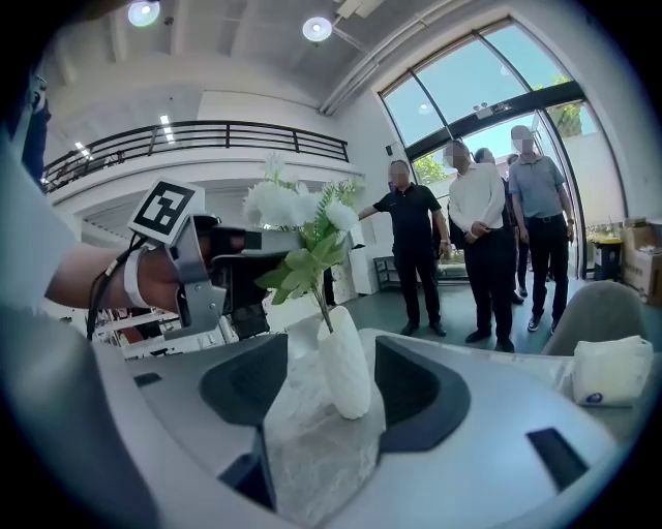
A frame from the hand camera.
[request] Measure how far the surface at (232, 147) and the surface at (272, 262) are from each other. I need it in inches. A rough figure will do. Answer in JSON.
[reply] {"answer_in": 120}
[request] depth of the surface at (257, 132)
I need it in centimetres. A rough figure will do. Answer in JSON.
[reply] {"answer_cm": 225}
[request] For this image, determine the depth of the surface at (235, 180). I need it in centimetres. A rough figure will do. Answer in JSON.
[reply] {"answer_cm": 194}
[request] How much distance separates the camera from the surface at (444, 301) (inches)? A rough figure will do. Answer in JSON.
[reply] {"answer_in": 78}
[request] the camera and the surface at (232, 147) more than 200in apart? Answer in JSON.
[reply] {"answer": false}
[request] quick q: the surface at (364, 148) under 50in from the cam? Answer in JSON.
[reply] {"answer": false}
